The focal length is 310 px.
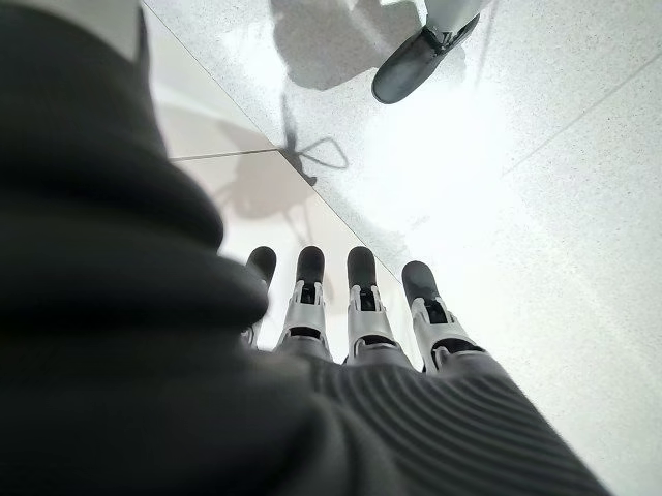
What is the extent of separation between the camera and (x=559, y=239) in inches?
22.39

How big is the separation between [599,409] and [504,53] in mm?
748

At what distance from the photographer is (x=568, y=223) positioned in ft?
1.830

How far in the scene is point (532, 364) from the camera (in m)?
0.650

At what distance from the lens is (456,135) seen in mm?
541

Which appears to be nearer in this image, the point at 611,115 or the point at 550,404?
the point at 611,115

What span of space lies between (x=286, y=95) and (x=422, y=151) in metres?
0.273

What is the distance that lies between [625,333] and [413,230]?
466 mm

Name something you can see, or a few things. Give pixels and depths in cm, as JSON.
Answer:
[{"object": "pale tiled floor", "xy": [537, 207], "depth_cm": 55.9}]

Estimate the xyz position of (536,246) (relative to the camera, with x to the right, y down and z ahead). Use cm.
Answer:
(43.8, -0.9, 58.0)

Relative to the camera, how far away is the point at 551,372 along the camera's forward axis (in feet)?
2.119

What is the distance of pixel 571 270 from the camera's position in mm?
581

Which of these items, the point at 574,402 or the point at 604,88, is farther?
the point at 574,402

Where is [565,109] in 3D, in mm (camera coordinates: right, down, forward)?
(425, -232, 495)

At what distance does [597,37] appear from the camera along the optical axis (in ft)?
1.454

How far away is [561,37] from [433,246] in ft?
1.236

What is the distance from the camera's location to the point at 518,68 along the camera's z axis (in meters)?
0.487
